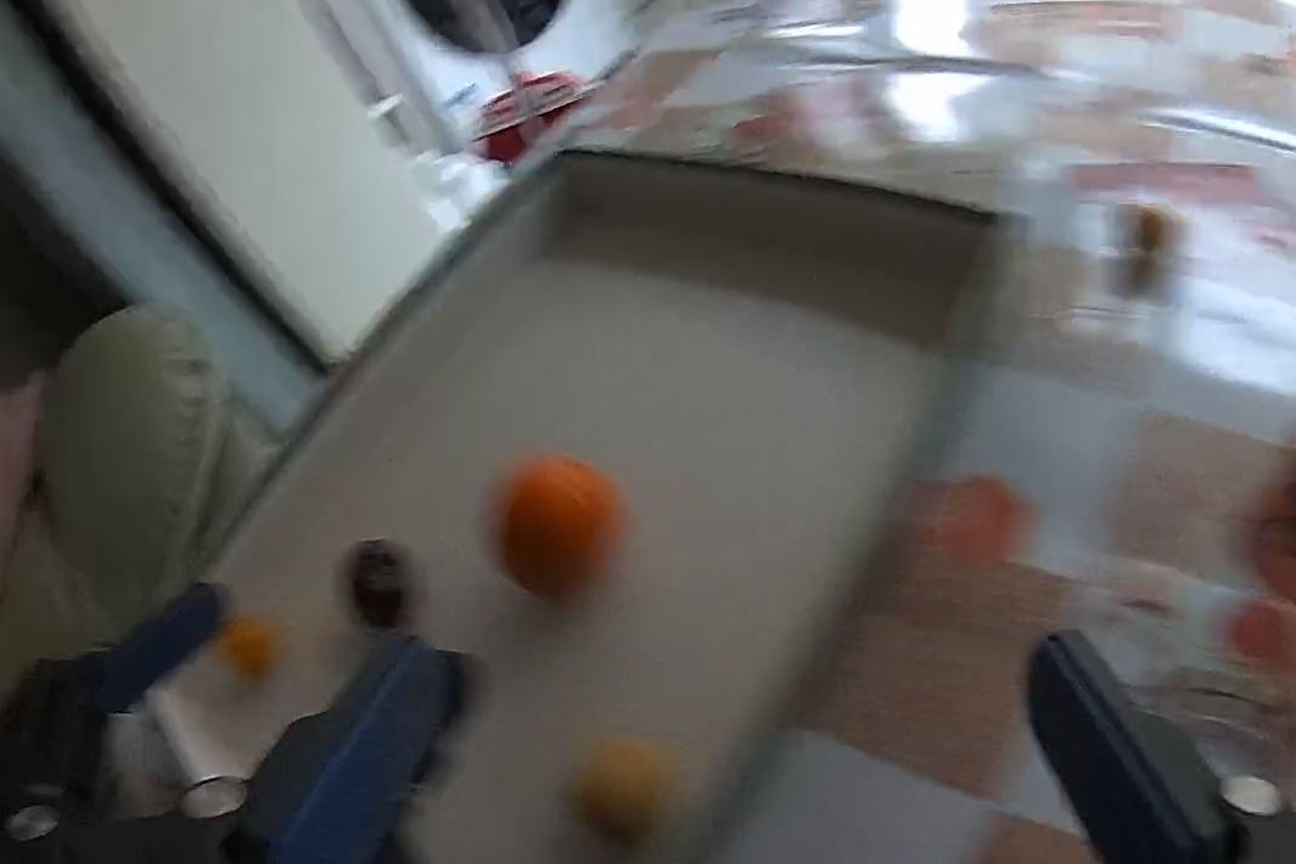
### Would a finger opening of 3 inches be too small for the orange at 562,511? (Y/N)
N

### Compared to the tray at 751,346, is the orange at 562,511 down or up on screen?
down

